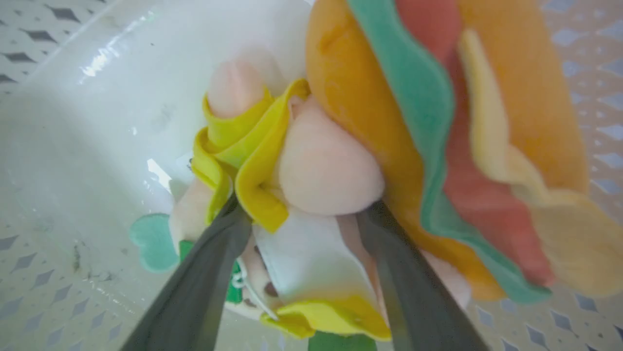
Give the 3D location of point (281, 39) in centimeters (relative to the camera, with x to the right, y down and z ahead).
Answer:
(-1.3, -6.0, 10.8)

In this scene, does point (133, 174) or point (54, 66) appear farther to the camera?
point (133, 174)

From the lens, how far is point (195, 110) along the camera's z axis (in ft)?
0.391

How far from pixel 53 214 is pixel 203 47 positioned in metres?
0.131

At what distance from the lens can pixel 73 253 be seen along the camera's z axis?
138 mm

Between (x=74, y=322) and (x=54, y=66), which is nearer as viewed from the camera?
(x=54, y=66)

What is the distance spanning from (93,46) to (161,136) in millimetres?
48

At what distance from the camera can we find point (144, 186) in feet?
0.443

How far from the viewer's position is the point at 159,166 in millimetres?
131

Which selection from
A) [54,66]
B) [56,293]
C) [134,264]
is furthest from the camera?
[134,264]

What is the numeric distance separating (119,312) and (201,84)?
15.6 centimetres

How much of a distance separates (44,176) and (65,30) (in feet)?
0.264

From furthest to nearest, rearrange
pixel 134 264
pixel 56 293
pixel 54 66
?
pixel 134 264
pixel 56 293
pixel 54 66

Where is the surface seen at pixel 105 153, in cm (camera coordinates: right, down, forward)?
(-11.0, -0.9, 12.5)

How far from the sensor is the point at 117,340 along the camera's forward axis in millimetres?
142

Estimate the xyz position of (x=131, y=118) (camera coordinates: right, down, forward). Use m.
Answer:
(-0.090, -0.027, 0.119)

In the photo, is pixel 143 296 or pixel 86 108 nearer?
pixel 86 108

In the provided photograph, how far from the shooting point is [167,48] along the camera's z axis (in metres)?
0.107

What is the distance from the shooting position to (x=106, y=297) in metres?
0.147

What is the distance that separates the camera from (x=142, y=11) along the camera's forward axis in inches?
3.92

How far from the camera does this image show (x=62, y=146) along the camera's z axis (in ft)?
0.397

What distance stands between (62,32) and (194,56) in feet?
0.178
